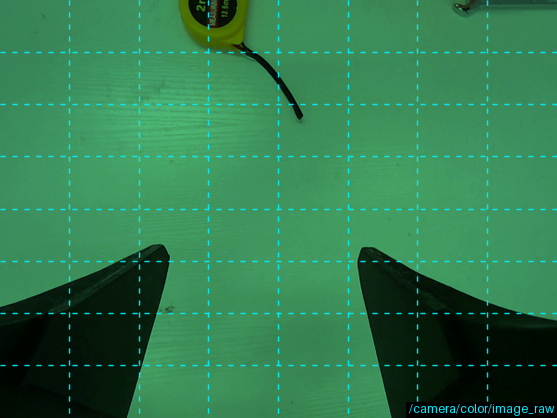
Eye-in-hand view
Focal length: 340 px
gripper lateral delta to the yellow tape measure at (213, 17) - Left: 0.046 meters.
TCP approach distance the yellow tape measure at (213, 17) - 0.220 meters.
